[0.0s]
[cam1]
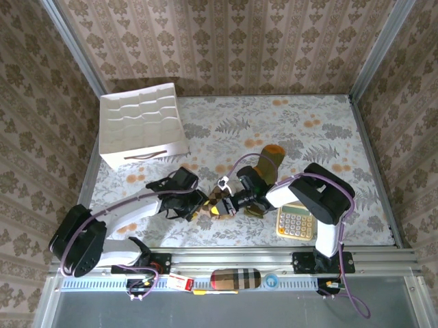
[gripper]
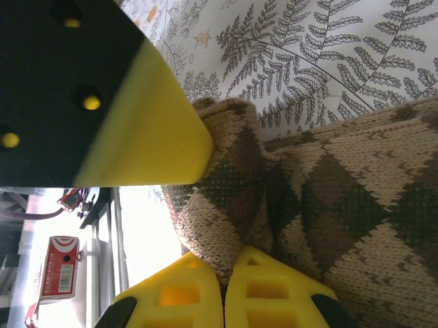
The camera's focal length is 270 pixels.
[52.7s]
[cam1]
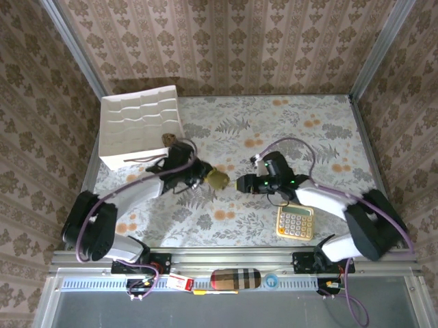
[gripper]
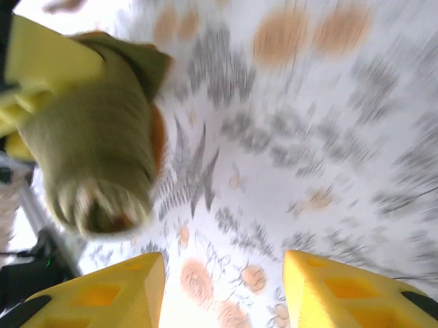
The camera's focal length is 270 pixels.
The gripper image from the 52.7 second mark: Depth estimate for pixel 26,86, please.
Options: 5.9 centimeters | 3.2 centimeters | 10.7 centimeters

10.7 centimeters

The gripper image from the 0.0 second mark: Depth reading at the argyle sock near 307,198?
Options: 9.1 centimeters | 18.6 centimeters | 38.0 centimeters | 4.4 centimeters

9.1 centimeters

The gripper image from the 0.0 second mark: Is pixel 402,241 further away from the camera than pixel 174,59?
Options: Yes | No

No

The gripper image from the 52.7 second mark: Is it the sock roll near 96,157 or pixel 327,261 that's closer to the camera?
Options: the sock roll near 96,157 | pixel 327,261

pixel 327,261

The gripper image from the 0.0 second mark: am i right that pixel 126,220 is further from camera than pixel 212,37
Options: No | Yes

Yes

